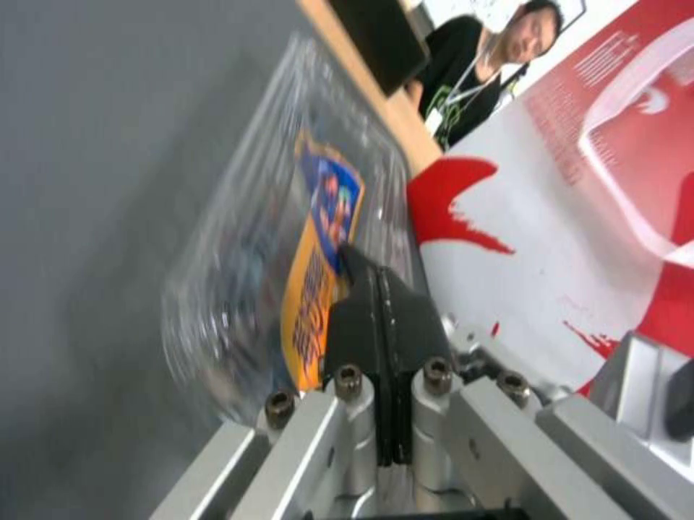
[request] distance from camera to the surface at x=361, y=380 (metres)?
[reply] roughly 0.099 metres
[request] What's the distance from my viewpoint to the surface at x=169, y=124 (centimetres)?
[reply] roughly 15.6 centimetres
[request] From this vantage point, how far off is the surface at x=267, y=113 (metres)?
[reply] roughly 0.229 metres
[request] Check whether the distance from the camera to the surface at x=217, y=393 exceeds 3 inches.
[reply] yes
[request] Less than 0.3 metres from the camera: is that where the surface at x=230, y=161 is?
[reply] yes
